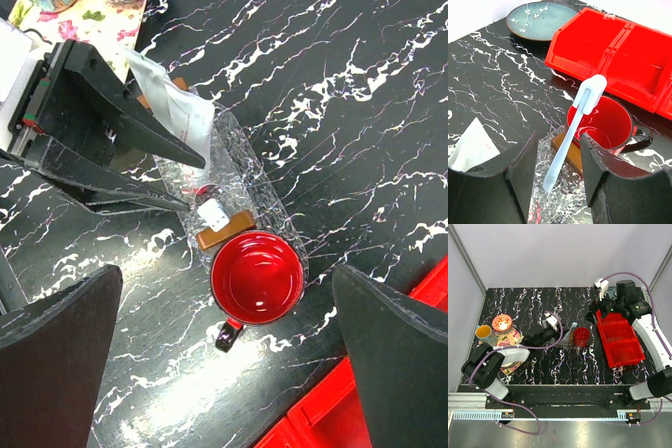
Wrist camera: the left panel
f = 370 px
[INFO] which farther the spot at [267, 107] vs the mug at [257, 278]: The spot at [267, 107].
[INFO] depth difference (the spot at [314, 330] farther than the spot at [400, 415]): 314 mm.
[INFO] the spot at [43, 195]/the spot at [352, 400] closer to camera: The spot at [352, 400].
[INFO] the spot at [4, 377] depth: 73 mm.
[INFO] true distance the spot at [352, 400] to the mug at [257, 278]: 164 mm.
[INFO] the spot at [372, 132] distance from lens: 444 mm.
